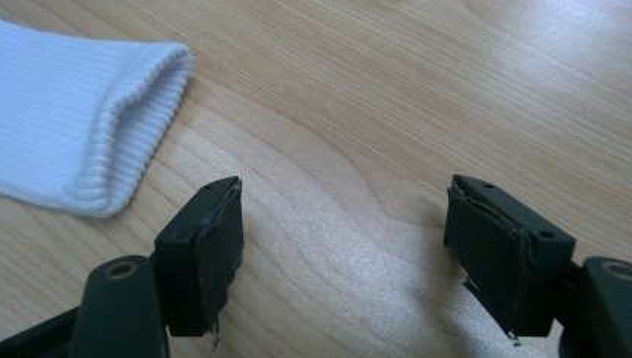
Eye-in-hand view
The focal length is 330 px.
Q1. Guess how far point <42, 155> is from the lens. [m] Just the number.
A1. 0.115

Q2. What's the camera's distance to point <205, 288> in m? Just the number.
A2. 0.065

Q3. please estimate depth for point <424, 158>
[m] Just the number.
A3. 0.119

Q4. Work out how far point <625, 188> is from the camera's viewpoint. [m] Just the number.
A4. 0.114

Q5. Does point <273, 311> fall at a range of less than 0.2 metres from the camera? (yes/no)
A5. Yes.

